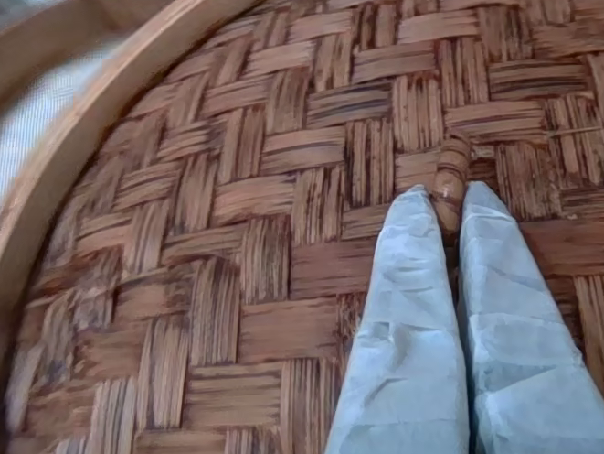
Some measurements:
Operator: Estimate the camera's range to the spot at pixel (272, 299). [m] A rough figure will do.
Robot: Roughly 0.16 metres.
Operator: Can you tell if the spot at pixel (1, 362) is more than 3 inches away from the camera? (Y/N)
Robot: Y.
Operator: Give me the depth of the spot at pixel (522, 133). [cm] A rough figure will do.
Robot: Looks like 15 centimetres.
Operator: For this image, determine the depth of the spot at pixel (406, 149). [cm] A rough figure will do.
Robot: 16 centimetres.
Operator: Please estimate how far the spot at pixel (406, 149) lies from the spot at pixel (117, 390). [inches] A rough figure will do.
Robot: The distance is about 4 inches.
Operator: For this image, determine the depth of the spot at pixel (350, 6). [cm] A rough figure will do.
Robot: Close to 20 centimetres.
